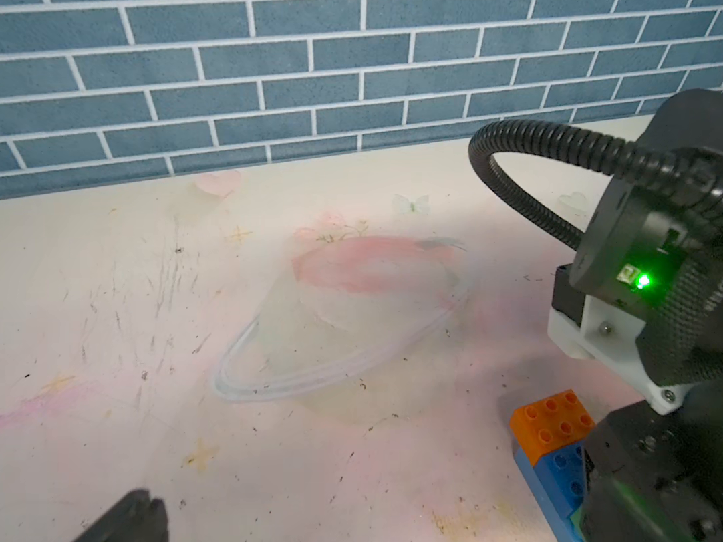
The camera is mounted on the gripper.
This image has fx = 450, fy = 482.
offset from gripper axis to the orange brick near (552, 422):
right by 11.8 cm, down by 14.9 cm
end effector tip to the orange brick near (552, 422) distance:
24.4 cm
